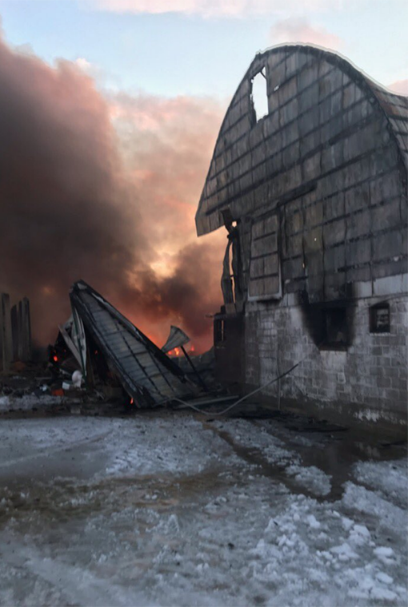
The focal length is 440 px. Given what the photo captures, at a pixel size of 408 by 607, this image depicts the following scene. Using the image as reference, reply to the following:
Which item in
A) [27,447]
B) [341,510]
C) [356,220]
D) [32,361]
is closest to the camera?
[341,510]

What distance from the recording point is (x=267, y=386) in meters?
12.3

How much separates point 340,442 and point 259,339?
5.09 metres

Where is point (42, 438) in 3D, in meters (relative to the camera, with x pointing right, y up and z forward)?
(-3.04, -2.54, 8.24)

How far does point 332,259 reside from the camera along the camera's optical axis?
9.90 m

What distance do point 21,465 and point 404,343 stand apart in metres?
6.78

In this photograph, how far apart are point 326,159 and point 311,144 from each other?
0.78 meters

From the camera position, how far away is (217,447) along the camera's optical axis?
7.60 m

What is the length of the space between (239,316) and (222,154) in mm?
5695

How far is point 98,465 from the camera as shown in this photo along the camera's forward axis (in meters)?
6.47

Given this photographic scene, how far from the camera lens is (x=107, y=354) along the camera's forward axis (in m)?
13.2

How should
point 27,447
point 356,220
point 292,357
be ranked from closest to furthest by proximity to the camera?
point 27,447 → point 356,220 → point 292,357

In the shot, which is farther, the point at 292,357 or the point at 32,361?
the point at 32,361

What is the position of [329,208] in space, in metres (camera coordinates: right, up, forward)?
(2.89, 2.18, 10.07)

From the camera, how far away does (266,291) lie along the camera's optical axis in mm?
12234

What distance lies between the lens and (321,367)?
33.3 feet

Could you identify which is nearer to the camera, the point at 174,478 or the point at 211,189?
the point at 174,478

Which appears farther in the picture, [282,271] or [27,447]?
[282,271]

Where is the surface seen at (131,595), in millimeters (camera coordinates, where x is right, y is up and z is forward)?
(-520, -2100, 3139)

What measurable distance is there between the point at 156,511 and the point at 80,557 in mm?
1131

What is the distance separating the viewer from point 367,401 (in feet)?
28.9

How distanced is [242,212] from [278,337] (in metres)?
4.37

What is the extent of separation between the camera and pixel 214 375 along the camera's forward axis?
16.1m
